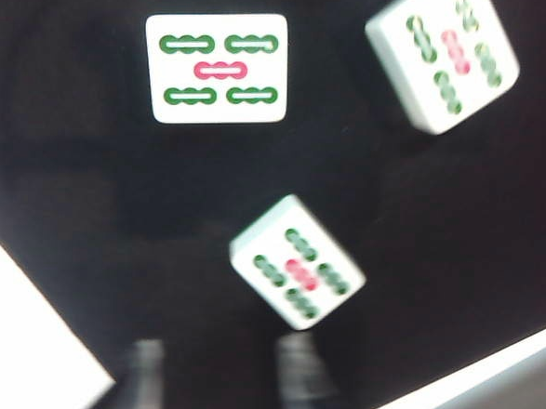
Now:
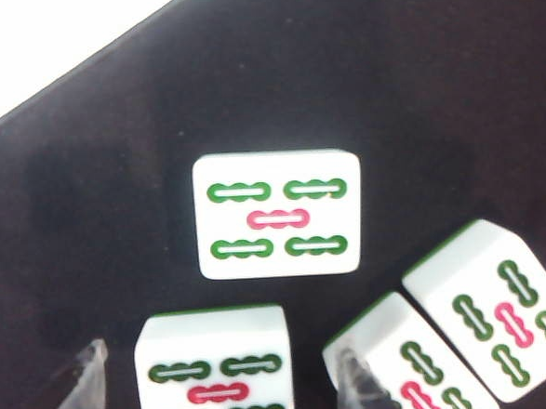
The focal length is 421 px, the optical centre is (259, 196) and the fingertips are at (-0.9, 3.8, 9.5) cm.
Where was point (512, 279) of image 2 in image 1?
[459, 4]
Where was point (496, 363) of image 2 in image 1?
[436, 88]
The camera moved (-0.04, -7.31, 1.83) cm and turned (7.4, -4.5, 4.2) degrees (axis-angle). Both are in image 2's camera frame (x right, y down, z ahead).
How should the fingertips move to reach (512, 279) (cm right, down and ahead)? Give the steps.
In image 1: (459, 4)
Lens distortion: small
Corrected for the turn = (459, 4) rotated by (-7.4, 4.5, -4.2) degrees = (477, 45)
Disparity in y = 45 − 279 = -234 px
Pixels from centre = 45 − 196 = -151 px
Depth = (focal length × move down − pixels from centre × move ahead) / disparity = (421 × (-7.31) − (-151) × 1.83) / (-234) = (-3077.51 − (-276.33)) / (-234) = -2801.18 / (-234) = 12.0 cm
Right of the camera = (x − centre x) × depth / focal length = (512 − 259) × 12.0 / 421 = 7.2 cm
Down from the camera = (y − centre y) × depth / focal length = (279 − 196) × 12.0 / 421 = 2.4 cm
Offset = (right, down, depth) − fingertips = (7.2, 2.4, 12.0) − (-0.9, 3.8, 9.5) = (8.1, -1.4, 2.5) cm
Between the fingers? no
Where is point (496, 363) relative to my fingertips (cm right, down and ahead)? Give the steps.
In image 1: (436, 88)
Lens distortion: small
Corrected for the turn = (436, 88) rotated by (-7.4, 4.5, -4.2) degrees = (464, 128)
Disparity in y = 128 − 363 = -235 px
Pixels from centre = 128 − 196 = -68 px
Depth = (focal length × move down − pixels from centre × move ahead) / disparity = (421 × (-7.31) − (-68) × 1.83) / (-235) = (-3077.51 − (-124.44)) / (-235) = -2953.07 / (-235) = 12.6 cm
Right of the camera = (x − centre x) × depth / focal length = (496 − 259) × 12.6 / 421 = 7.1 cm
Down from the camera = (y − centre y) × depth / focal length = (363 − 196) × 12.6 / 421 = 5.0 cm
Offset = (right, down, depth) − fingertips = (7.1, 5.0, 12.6) − (-0.9, 3.8, 9.5) = (8.0, 1.2, 3.1) cm
Between the fingers? no
